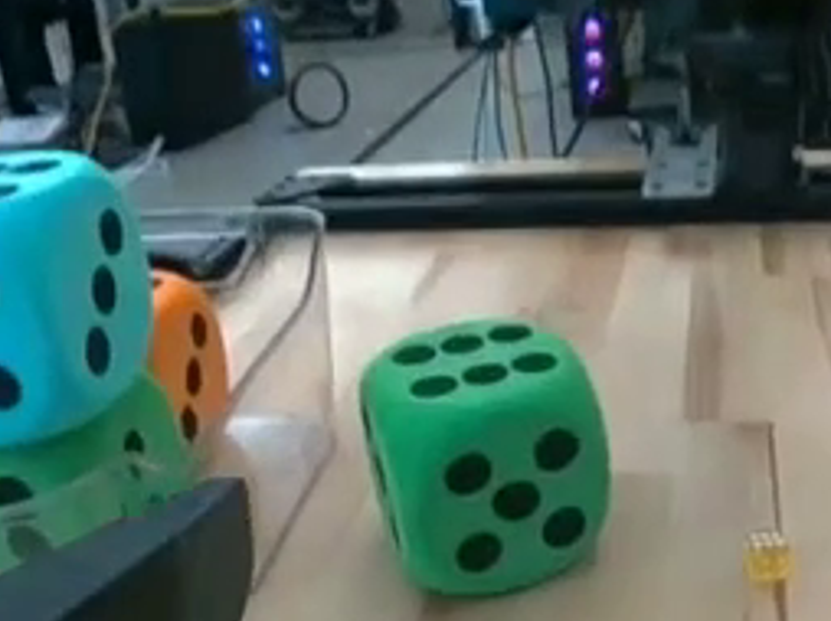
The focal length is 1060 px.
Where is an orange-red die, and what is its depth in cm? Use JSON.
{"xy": [188, 354], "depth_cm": 47.2}
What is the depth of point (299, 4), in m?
5.046
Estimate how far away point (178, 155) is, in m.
4.534
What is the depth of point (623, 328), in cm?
59.8
